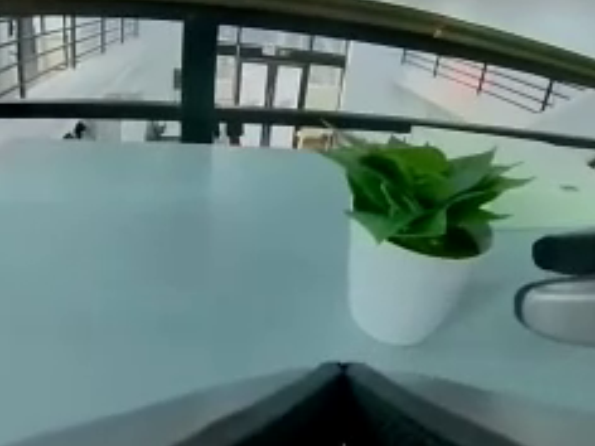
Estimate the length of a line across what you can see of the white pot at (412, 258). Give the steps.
Real span ≈ 7.9 cm
Opposite edges: (346, 275), (455, 307)
Span in pixels = √((455 - 346)² + (307 - 275)²) = 114 px
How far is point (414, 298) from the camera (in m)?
0.237
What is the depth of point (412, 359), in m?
0.265
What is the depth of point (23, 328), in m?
0.221
